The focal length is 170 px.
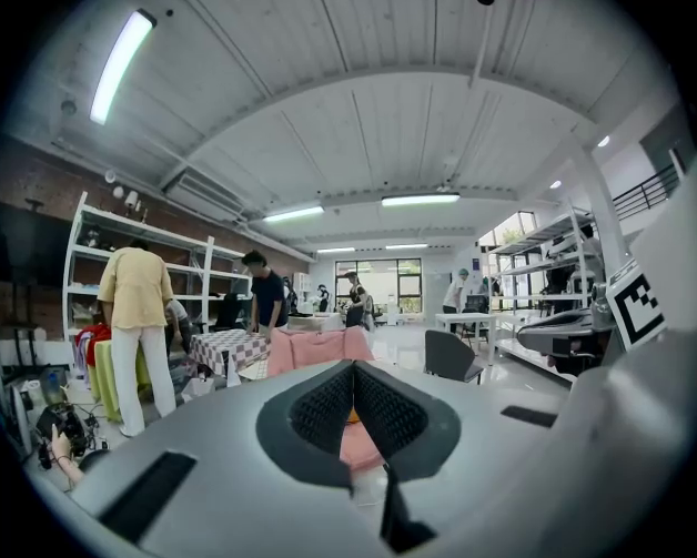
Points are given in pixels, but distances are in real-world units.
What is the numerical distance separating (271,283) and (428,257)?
499.3 centimetres

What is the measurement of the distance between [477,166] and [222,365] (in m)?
3.723

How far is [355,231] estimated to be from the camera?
4671 millimetres

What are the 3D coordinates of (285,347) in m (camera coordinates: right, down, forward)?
(-0.387, 0.424, 0.962)

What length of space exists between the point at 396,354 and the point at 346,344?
7.306 feet

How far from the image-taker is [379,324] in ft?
17.951

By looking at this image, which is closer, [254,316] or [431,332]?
[431,332]

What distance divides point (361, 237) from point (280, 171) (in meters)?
2.956

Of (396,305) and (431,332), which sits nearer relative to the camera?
(431,332)

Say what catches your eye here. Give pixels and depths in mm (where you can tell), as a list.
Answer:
- armchair [315,349]: 1035 mm
- pillow [354,416]

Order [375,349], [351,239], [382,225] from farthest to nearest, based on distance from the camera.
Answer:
1. [351,239]
2. [382,225]
3. [375,349]

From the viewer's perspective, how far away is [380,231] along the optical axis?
463.6 cm

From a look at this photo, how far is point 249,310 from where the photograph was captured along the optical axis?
261.1cm

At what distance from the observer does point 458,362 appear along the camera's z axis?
103.6 centimetres

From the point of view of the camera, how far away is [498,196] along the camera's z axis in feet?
7.102

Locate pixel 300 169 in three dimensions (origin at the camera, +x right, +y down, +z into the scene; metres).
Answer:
(-0.705, -1.591, 2.136)

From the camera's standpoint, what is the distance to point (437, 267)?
512.6 cm

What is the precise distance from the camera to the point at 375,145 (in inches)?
67.71
